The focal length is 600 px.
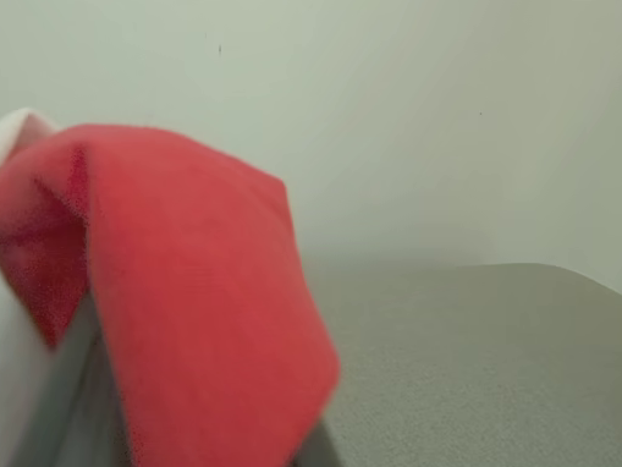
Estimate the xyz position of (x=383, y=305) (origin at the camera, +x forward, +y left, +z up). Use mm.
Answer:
(778, -81, -85)

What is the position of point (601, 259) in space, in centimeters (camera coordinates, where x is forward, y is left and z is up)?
(153.6, -61.8, -5.5)

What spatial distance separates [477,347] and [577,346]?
163 mm

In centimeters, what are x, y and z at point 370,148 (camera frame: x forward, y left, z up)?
(101.0, -8.9, 13.4)

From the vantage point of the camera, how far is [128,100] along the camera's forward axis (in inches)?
29.50

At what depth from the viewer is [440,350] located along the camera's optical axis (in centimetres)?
72.3

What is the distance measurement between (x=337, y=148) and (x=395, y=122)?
0.341 feet

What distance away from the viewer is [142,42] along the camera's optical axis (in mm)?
722

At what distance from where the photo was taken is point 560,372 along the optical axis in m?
0.77

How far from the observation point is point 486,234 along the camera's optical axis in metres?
1.27

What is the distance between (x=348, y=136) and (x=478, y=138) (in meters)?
0.27

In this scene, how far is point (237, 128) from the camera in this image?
857 millimetres

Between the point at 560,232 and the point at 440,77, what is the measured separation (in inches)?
21.20

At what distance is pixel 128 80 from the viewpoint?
73.6 centimetres

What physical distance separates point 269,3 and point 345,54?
0.15m

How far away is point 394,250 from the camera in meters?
1.16

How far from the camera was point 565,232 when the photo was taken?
140.5 cm
